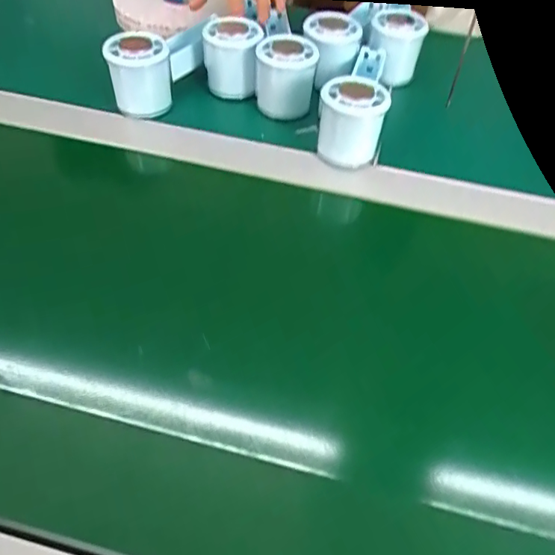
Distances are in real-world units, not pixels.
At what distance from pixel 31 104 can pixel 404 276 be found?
49.1cm

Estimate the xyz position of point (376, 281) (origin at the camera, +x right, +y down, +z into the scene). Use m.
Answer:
(0.134, 0.006, 0.706)

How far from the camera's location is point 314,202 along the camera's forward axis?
0.509 meters

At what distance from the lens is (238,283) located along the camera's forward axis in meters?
0.800

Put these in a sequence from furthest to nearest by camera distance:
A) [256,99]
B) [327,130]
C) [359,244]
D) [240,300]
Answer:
[240,300]
[359,244]
[256,99]
[327,130]

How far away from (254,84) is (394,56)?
0.149 meters

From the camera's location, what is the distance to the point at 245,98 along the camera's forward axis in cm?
52.7

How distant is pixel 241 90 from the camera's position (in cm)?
51.9

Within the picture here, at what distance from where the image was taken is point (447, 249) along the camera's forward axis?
2.327 feet

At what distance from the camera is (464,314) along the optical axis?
2.503 ft

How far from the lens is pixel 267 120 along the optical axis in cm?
50.9

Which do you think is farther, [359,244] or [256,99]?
[359,244]

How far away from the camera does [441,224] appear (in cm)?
68.4

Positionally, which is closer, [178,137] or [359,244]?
[178,137]

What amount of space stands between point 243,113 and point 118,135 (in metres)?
0.132

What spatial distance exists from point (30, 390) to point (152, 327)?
28.4 cm

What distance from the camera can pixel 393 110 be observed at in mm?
576

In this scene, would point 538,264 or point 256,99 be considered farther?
point 538,264

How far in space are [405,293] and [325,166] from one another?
0.324 meters

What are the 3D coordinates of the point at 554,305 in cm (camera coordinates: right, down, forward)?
(40.5, 4.1, 76.2)

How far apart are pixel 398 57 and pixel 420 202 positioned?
0.166 metres

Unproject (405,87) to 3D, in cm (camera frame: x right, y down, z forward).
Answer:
(13.9, -20.6, 56.6)

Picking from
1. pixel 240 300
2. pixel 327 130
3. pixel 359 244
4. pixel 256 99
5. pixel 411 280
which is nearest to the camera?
pixel 327 130
